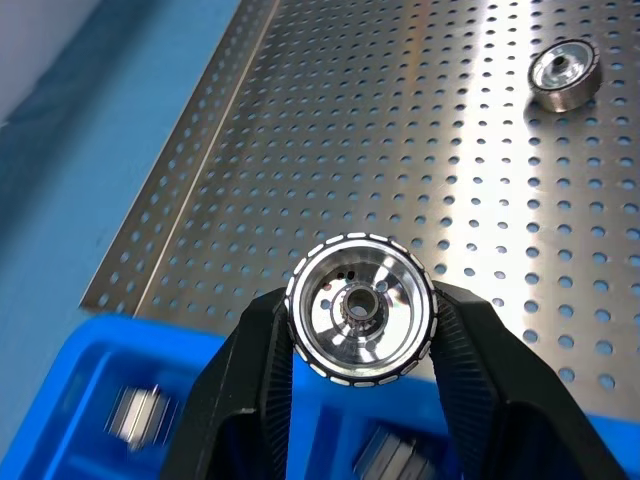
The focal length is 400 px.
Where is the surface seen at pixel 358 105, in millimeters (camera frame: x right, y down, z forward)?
(31, -113, 320)

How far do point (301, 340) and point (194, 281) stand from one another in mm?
214

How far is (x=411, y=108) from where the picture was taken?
0.989 ft

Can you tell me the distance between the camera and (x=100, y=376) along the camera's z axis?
189mm

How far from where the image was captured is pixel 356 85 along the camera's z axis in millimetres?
331

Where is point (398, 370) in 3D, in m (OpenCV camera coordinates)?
(0.017, 0.028, 0.087)

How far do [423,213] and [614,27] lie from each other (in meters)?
0.19

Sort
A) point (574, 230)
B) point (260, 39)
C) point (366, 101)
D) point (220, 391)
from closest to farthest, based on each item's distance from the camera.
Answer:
point (220, 391)
point (574, 230)
point (366, 101)
point (260, 39)

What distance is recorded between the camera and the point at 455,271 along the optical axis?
23.2cm

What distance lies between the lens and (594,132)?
0.24m

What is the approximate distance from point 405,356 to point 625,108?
0.841ft

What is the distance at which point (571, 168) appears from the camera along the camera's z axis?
0.781ft

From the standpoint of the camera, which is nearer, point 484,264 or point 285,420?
point 285,420

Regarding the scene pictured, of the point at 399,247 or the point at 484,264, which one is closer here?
the point at 399,247

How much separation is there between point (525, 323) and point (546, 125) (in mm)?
138

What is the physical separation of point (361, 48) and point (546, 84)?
16.0 centimetres

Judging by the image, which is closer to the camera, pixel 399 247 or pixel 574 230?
pixel 399 247

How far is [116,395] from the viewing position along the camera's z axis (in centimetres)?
19.6

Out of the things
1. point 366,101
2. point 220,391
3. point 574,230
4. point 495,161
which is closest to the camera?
point 220,391

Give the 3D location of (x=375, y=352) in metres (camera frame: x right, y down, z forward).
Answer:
(0.013, 0.026, 0.092)

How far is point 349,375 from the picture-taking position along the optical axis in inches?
3.51

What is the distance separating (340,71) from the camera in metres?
0.34

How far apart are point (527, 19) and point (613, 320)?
24.4 cm
